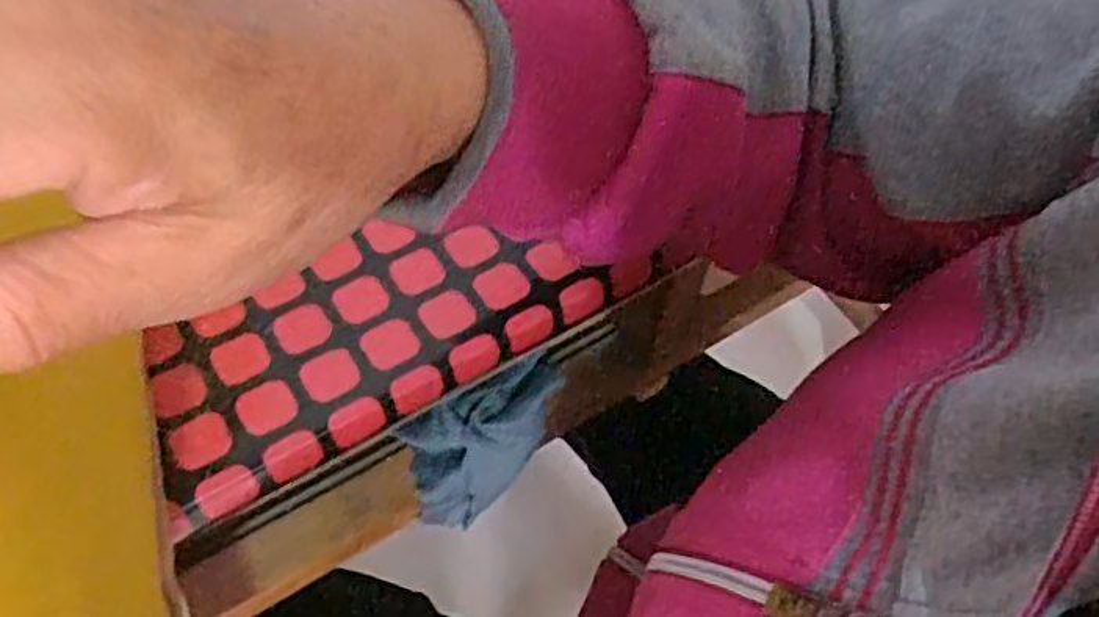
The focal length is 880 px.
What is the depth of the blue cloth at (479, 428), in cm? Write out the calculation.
Opposite edges: (410, 469), (564, 379)
Physical size ~ 10.1 cm
Size in pixels = sqrt((564 - 410)**2 + (469 - 379)**2) = 178 px
Depth = focal length * physical size / size in pixels = 880 * 10.1 / 178 = 49.9 cm
